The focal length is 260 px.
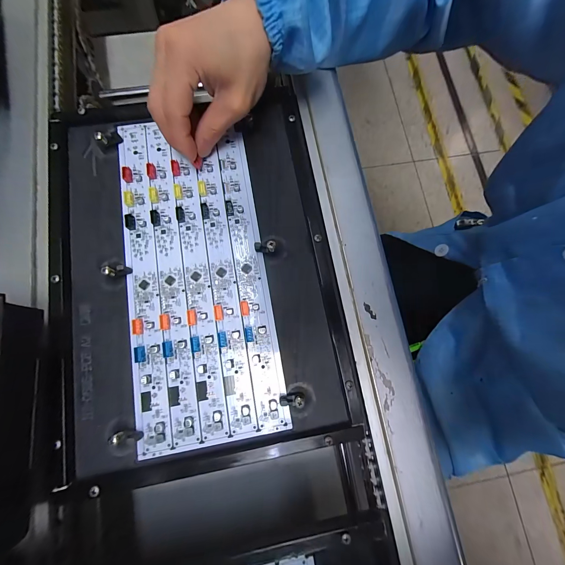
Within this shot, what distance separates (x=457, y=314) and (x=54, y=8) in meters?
0.603

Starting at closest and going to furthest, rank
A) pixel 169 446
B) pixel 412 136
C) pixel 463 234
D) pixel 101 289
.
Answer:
1. pixel 169 446
2. pixel 101 289
3. pixel 463 234
4. pixel 412 136

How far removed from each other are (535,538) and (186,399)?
1.312 m

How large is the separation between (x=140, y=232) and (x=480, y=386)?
17.61 inches

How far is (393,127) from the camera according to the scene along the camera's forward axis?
44.43 inches

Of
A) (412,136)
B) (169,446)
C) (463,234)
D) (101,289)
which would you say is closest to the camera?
(169,446)

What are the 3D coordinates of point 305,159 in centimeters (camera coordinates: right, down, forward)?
(2.3, -12.5, 26.6)

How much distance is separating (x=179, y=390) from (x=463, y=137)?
143.2 centimetres

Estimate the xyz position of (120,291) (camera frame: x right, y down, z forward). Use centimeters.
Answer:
(-14.1, 0.8, 22.9)

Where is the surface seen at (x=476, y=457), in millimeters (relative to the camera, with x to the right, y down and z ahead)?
(291, 262, 393)

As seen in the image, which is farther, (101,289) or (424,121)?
(424,121)

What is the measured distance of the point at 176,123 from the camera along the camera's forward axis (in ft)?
0.685

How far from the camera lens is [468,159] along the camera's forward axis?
110.8 cm

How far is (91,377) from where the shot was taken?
8.37 inches

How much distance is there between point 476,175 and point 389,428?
127.4 cm

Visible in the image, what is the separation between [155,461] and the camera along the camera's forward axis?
7.92 inches

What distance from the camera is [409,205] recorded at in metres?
1.064

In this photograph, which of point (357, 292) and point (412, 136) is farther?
point (412, 136)

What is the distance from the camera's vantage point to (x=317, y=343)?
224 millimetres

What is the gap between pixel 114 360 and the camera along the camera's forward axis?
0.709 feet

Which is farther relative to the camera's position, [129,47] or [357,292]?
[129,47]

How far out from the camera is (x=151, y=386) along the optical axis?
0.699 ft

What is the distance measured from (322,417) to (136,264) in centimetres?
20.5
